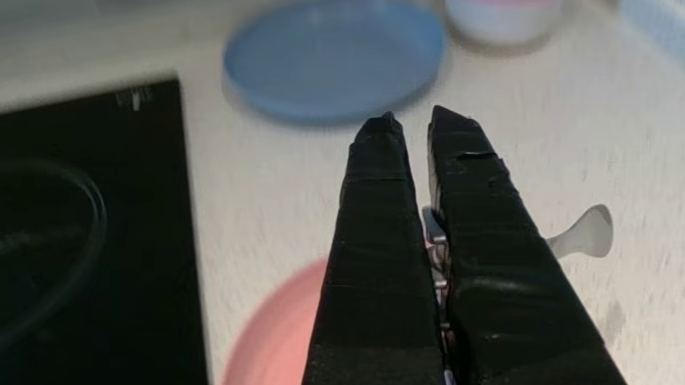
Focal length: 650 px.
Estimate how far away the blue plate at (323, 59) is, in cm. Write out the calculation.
True size ≈ 19.6 cm
Endpoints: (227, 76), (445, 40)
Apparent size = √((445 − 227)² + (76 − 40)²) = 221 px
Depth = focal length × true size / apparent size = 650 × 19.6 / 221 = 57.6 cm
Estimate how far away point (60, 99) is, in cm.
58.2
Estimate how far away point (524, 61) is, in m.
0.593
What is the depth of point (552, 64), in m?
0.584
